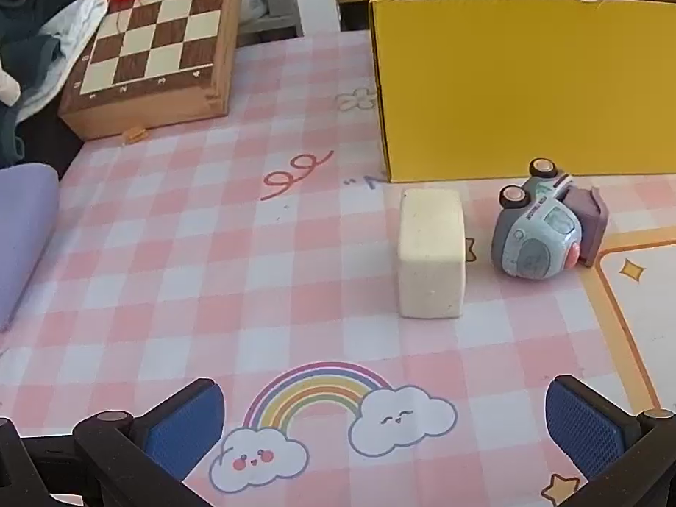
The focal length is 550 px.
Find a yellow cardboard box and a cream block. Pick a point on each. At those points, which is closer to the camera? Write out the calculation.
Yellow cardboard box: pixel (563, 97), depth ≈ 29.4 cm
Cream block: pixel (432, 253), depth ≈ 23.8 cm
Depths: 23.8 < 29.4
Closer to the camera: cream block
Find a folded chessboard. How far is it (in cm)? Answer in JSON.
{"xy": [162, 20], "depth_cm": 42.2}
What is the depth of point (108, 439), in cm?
8.3
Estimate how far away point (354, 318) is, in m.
0.268
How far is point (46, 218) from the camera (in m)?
0.312
